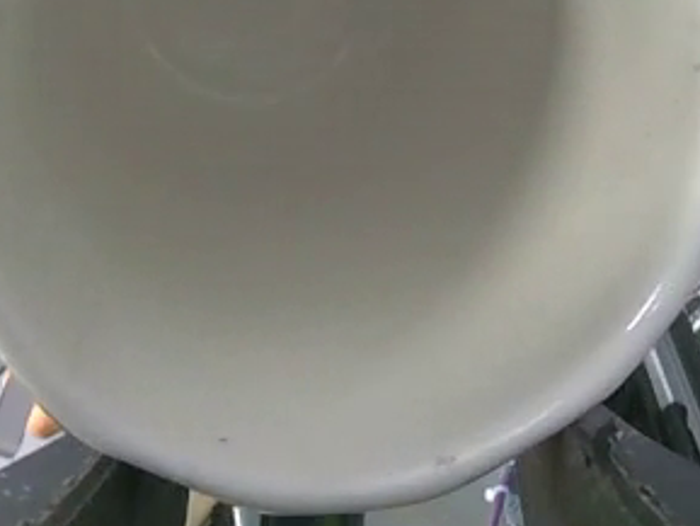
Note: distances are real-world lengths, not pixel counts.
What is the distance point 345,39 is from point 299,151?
0.016 m

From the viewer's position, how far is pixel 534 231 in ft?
0.379

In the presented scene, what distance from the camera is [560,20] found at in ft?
0.361

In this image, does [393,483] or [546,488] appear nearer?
[393,483]

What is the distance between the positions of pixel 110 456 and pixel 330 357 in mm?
28

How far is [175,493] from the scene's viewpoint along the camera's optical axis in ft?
0.427

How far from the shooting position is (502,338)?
110 mm

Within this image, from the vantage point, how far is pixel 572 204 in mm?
112

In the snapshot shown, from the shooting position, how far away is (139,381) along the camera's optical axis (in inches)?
4.07

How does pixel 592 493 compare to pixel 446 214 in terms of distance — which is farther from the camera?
pixel 446 214

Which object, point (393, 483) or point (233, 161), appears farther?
point (233, 161)

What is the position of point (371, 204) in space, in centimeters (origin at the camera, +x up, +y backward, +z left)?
(0.8, -12.4, -0.3)

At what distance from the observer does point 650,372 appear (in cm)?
55.4

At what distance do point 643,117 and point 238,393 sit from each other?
0.055 meters

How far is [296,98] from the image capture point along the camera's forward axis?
12.5 cm

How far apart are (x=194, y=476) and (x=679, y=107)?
0.064m

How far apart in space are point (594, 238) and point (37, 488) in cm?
6.5

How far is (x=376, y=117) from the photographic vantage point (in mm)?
124

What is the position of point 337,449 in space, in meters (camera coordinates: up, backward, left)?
(-0.020, -0.104, 0.001)

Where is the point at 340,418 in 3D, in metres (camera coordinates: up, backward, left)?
(-0.018, -0.108, 0.001)

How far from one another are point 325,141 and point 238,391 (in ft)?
0.117
